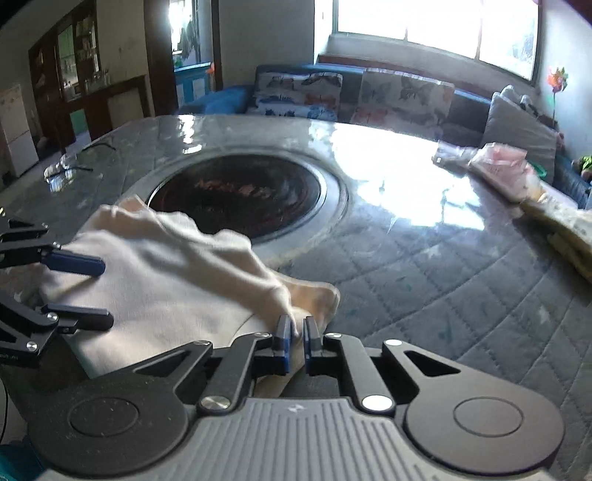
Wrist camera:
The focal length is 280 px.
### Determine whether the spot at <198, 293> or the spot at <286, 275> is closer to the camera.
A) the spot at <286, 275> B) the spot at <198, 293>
B

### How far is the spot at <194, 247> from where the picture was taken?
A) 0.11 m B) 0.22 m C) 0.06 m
B

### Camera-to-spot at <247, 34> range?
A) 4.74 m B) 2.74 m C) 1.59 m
C

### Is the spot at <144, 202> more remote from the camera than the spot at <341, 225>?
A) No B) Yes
B

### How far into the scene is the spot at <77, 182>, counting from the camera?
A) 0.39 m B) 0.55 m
A

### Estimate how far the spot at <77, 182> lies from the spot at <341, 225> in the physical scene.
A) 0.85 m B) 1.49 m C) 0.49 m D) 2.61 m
C

